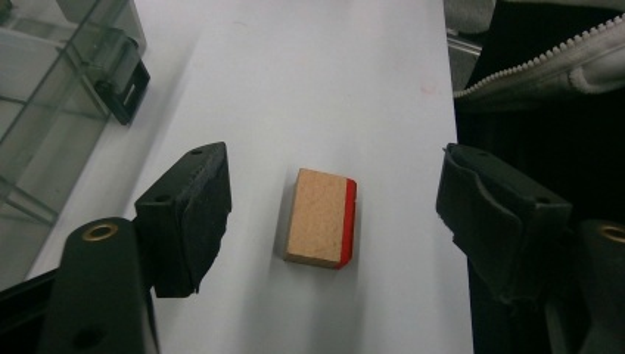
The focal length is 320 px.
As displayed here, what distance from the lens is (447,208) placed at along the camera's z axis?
97 millimetres

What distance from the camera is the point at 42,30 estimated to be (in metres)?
0.155

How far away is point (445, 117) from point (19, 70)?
7.68 inches

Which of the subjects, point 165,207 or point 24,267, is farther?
point 24,267

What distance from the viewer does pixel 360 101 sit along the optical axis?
0.574 feet

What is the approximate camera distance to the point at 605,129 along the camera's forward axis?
189 millimetres

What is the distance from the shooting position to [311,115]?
16.4 centimetres

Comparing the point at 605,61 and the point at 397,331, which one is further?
the point at 605,61

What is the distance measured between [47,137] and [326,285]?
4.36 inches

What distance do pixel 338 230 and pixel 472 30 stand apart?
57.26 inches

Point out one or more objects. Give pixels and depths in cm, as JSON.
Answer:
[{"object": "small wooden block", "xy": [317, 217], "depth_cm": 12.4}, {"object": "white table", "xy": [310, 73], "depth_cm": 17.7}]

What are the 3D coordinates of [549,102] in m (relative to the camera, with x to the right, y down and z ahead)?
(0.165, -0.052, 0.221)

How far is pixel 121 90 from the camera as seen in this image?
125 millimetres

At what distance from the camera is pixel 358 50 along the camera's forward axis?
0.192 m

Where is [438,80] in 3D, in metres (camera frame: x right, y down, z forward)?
(0.077, -0.059, 0.194)

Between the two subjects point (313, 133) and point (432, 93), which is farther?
point (432, 93)

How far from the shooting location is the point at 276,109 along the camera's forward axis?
162 mm

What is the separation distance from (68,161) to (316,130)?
0.340 ft
